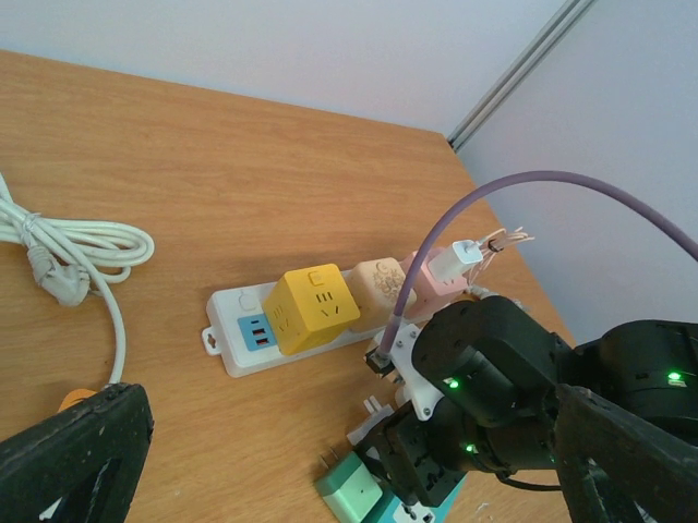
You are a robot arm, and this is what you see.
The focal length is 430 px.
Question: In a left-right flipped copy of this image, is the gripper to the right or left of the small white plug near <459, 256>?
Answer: right

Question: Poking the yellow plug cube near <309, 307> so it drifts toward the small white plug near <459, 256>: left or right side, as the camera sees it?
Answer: left

